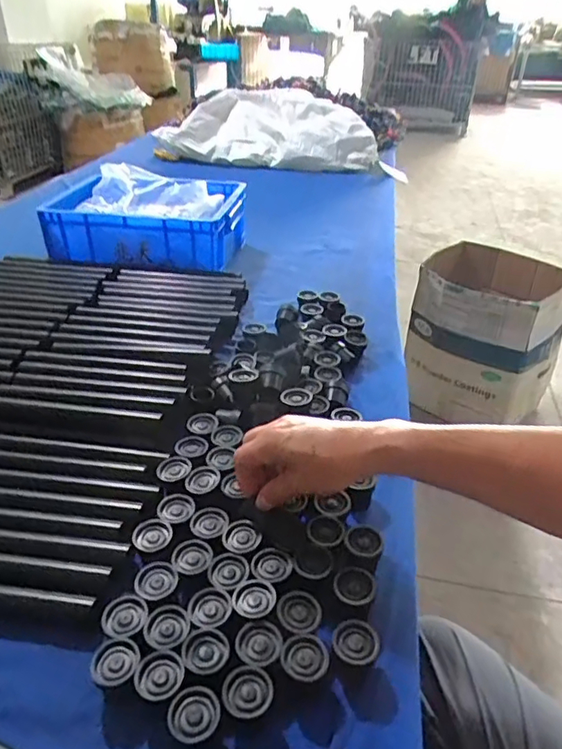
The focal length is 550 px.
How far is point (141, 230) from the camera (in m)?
1.005
